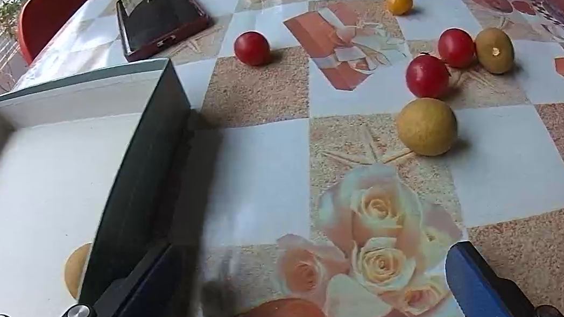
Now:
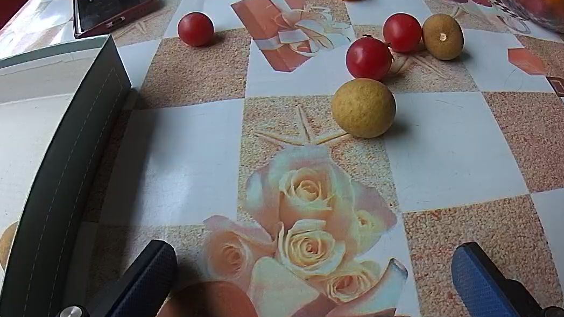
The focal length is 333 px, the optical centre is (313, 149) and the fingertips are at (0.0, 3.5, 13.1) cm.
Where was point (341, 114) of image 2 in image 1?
[408, 133]
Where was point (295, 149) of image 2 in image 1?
[363, 169]
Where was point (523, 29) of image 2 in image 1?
out of view
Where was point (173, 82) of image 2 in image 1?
[234, 101]
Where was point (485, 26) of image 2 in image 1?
[531, 36]
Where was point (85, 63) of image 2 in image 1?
[147, 85]
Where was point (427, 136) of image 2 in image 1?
[486, 151]
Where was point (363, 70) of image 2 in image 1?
[423, 88]
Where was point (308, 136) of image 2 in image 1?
[374, 155]
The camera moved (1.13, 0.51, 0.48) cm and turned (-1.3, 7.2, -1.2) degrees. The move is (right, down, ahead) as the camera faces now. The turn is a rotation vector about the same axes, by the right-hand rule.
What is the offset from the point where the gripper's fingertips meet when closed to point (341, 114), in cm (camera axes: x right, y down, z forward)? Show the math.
In image 1: (408, 133)
Lens distortion: too large to triangulate
Estimated depth ≈ 13.7 cm
Right of the camera = (x − centre x) × depth ÷ focal length = (341 − 313) × 13.7 ÷ 333 = 1.2 cm
Down from the camera = (y − centre y) × depth ÷ focal length = (114 − 149) × 13.7 ÷ 333 = -1.4 cm
Offset = (right, down, depth) − fingertips = (1.2, -1.4, 13.7) − (0.0, 3.5, 13.1) = (1.2, -4.9, 0.6) cm
Is that point where the fingertips would close? no
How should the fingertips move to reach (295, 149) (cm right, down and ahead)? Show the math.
In image 1: (363, 169)
Lens distortion: small
Without the rotation = (363, 169) rotated by (1.3, -7.2, 1.2) degrees = (320, 162)
Disparity in x = 320 − 295 = 25 px
Pixels from centre = 320 − 313 = 7 px
Depth = (focal length × move right − pixels from centre × move ahead) ÷ disparity = (333 × 1.13 − 7 × 0.48) ÷ 25 = (376.29 − 3.36) ÷ 25 = 372.93 ÷ 25 = 14.9 cm
Right of the camera = (x − centre x) × depth ÷ focal length = (295 − 313) × 14.9 ÷ 333 = -0.8 cm
Down from the camera = (y − centre y) × depth ÷ focal length = (149 − 149) × 14.9 ÷ 333 = 0.0 cm
Offset = (right, down, depth) − fingertips = (-0.8, 0.0, 14.9) − (0.0, 3.5, 13.1) = (-0.8, -3.5, 1.8) cm
Is that point where the fingertips would close? no
